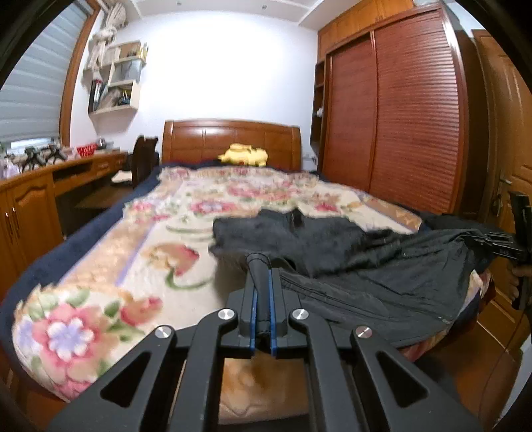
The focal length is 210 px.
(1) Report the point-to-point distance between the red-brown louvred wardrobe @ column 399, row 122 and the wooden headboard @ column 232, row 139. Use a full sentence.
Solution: A straight line from the red-brown louvred wardrobe @ column 399, row 122 to the wooden headboard @ column 232, row 139 would be 1.53 m long.
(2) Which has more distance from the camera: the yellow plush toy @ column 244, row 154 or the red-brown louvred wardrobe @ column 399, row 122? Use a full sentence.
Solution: Comparing the red-brown louvred wardrobe @ column 399, row 122 with the yellow plush toy @ column 244, row 154, the object at greater depth is the yellow plush toy.
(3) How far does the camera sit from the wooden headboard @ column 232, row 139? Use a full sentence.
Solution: From where the picture was taken, the wooden headboard @ column 232, row 139 is about 1.93 m away.
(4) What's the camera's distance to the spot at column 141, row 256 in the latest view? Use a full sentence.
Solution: The camera depth at the spot at column 141, row 256 in the latest view is 0.45 m.
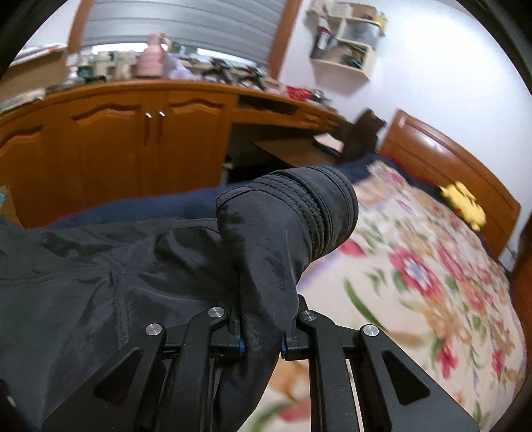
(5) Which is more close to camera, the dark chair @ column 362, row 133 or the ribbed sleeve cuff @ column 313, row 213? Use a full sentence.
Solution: Between the dark chair @ column 362, row 133 and the ribbed sleeve cuff @ column 313, row 213, the lens is nearest to the ribbed sleeve cuff.
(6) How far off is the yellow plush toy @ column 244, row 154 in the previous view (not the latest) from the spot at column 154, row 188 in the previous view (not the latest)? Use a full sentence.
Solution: In the real scene, the spot at column 154, row 188 in the previous view (not the latest) and the yellow plush toy @ column 244, row 154 in the previous view (not the latest) are separated by 0.95 m, point to point.
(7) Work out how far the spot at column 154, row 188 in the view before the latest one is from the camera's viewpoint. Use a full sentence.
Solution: From where the picture was taken, the spot at column 154, row 188 in the view before the latest one is about 1.11 m away.
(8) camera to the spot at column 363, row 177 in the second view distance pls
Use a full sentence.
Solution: The spot at column 363, row 177 in the second view has a depth from the camera of 0.91 m.
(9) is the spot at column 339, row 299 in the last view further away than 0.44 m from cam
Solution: No
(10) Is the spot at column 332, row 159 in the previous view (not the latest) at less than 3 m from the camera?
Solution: Yes
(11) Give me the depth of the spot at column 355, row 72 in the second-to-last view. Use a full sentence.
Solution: The spot at column 355, row 72 in the second-to-last view sits 1.24 m from the camera.
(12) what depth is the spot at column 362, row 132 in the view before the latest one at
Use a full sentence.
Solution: Looking through the camera, the spot at column 362, row 132 in the view before the latest one is about 1.31 m away.
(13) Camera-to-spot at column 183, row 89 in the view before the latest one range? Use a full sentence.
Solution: The z-distance from the camera to the spot at column 183, row 89 in the view before the latest one is 1.69 m.
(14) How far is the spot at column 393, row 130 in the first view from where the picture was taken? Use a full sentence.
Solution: The camera sees the spot at column 393, row 130 in the first view at a depth of 1.01 m.
